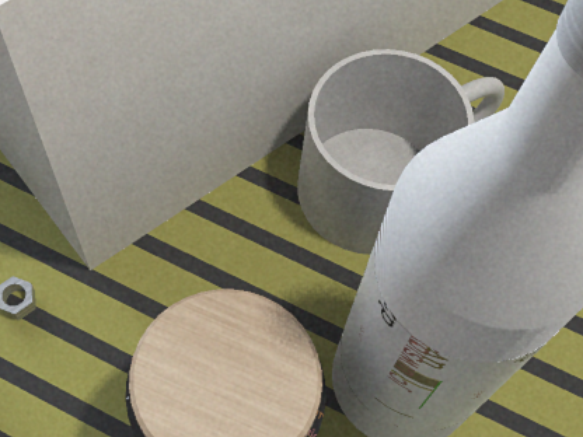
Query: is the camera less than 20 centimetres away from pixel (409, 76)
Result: no
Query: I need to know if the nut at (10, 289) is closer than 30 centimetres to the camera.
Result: no
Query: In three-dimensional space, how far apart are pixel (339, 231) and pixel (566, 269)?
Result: 22.1 centimetres
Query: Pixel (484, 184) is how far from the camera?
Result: 26.2 centimetres
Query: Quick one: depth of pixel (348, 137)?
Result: 53.0 centimetres
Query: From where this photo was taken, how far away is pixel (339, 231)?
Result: 48.6 centimetres
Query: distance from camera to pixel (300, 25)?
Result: 43.6 centimetres
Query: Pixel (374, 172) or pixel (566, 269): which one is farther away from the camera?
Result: pixel (374, 172)
